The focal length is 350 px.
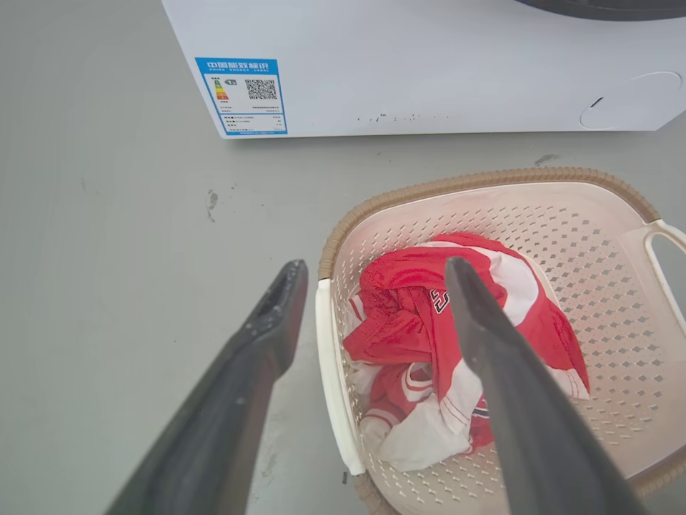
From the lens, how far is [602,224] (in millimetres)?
302

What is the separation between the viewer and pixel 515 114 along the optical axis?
39.9cm

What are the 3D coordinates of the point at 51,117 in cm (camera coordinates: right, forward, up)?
(-36.8, 46.3, 17.7)

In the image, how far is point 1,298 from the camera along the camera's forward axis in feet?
1.315

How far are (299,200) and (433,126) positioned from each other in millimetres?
189

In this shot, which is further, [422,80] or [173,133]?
[173,133]

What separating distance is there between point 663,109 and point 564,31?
26.0 cm

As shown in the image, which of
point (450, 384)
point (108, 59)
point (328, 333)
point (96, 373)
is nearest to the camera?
point (328, 333)

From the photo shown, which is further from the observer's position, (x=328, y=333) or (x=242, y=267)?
(x=242, y=267)

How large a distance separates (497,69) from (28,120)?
566mm

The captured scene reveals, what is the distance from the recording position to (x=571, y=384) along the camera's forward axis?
33.7cm

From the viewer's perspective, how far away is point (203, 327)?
1.281 ft

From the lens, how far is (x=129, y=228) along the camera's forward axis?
1.384 ft

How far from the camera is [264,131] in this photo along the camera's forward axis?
41.1 cm

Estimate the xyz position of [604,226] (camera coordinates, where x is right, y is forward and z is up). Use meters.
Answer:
(0.247, 0.301, 0.029)

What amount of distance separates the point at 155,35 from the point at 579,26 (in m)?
0.540

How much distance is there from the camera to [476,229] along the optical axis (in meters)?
0.351

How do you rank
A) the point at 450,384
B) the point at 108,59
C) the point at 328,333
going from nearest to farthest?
the point at 328,333 < the point at 450,384 < the point at 108,59

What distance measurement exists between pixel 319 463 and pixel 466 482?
0.149 m

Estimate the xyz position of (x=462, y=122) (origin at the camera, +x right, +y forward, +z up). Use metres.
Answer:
(0.147, 0.412, 0.167)

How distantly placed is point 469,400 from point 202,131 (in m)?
0.433

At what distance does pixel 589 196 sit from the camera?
289mm
